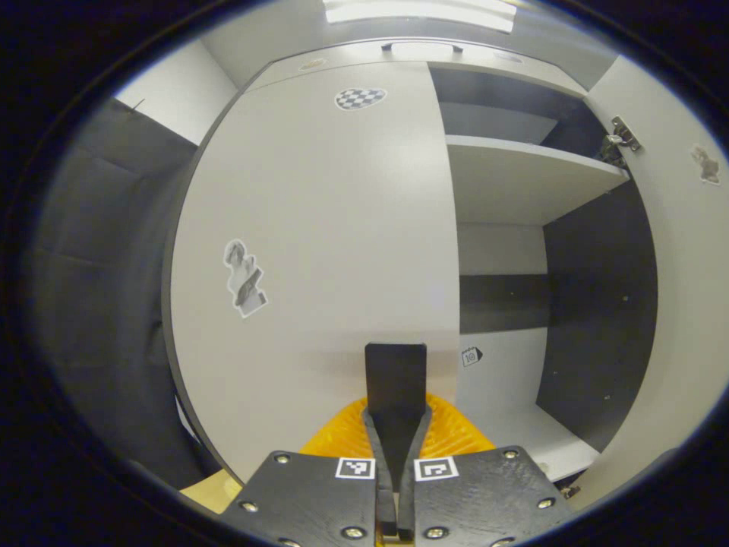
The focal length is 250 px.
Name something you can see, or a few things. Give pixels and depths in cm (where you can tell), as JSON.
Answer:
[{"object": "hinge", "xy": [626, 134]}, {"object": "shelves", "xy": [518, 178], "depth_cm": 21.8}]

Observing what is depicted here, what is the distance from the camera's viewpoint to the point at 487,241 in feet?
1.333

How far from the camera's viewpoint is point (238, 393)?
6.12 inches

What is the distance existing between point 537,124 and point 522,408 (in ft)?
2.107

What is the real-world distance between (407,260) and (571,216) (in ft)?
1.162

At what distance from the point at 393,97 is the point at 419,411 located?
258mm

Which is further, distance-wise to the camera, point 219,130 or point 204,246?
point 219,130

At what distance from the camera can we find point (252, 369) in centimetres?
15.3

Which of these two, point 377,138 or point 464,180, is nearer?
point 377,138

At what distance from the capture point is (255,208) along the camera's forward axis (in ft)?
0.543

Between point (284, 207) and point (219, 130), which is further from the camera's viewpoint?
point (219, 130)

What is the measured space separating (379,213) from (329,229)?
0.033 metres

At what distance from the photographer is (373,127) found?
0.154 metres

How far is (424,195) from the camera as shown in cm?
14.0

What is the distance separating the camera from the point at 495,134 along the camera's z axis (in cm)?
33.2

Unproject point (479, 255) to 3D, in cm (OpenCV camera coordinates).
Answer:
(21.1, -3.9, 41.1)

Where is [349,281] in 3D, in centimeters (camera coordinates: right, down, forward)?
(-0.9, 0.5, 14.4)

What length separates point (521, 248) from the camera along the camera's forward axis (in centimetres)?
38.9
